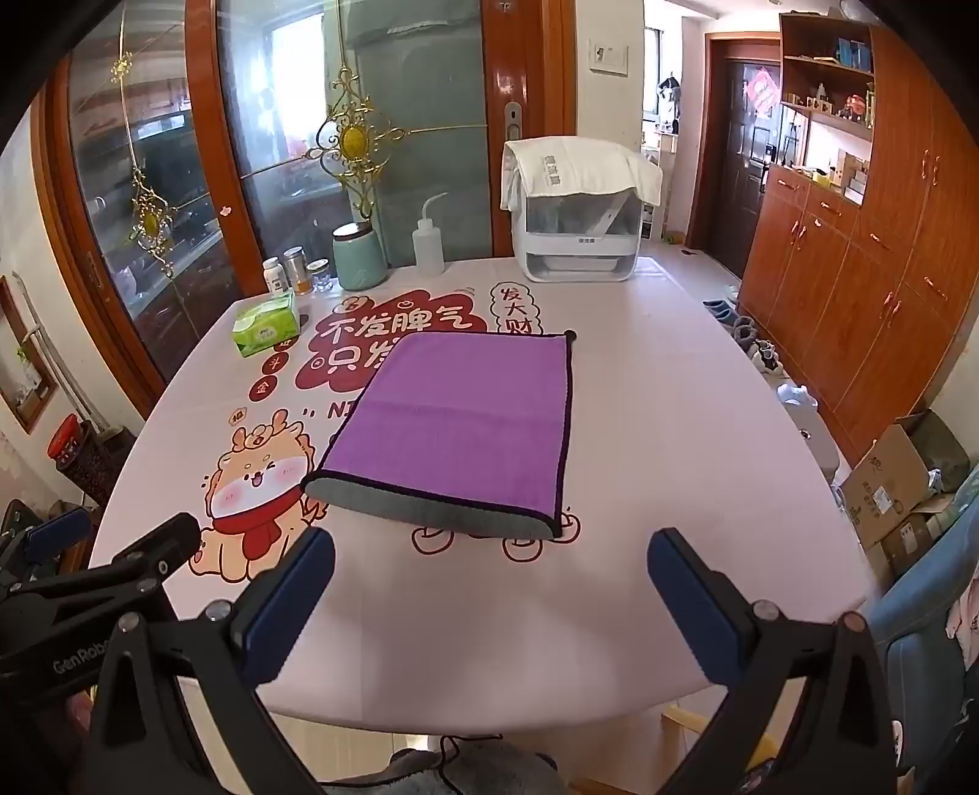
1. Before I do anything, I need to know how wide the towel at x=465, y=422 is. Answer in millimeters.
300 millimeters.
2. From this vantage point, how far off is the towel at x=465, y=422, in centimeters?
47.6 centimeters.
